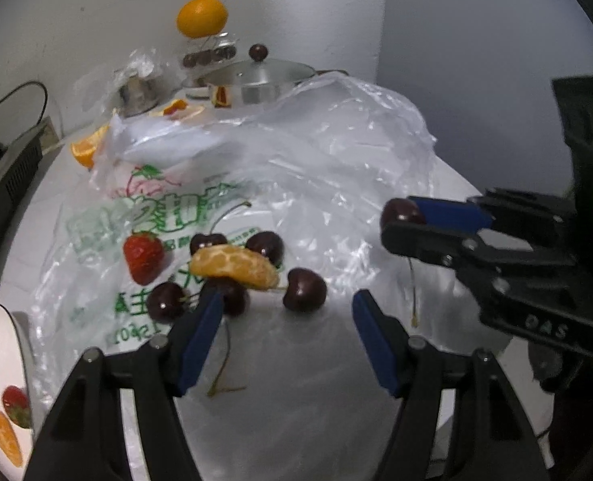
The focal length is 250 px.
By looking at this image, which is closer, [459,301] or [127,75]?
[459,301]

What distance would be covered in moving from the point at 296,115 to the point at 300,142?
19 millimetres

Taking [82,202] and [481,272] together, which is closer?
[481,272]

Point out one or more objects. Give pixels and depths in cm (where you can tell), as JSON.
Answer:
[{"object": "peeled orange segment", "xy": [234, 268], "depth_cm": 13.4}, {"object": "strawberry", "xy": [15, 405]}]

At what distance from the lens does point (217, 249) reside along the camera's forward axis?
0.136 m

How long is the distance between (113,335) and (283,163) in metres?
0.182

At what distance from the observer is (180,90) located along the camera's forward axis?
454mm

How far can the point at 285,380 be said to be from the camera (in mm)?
127

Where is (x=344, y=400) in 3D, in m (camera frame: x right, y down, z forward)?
(0.029, 0.092, 0.119)

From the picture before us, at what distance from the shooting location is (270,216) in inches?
7.97

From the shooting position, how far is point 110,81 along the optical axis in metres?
0.289

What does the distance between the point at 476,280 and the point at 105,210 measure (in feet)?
0.801

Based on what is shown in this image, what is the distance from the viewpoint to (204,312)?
0.093 meters

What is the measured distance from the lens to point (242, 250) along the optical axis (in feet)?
0.461

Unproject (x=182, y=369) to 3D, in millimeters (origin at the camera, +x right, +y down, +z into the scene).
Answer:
(-36, 41, 65)

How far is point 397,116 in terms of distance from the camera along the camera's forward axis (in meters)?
0.137

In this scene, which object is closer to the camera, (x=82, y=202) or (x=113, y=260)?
(x=113, y=260)

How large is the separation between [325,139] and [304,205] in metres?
0.056
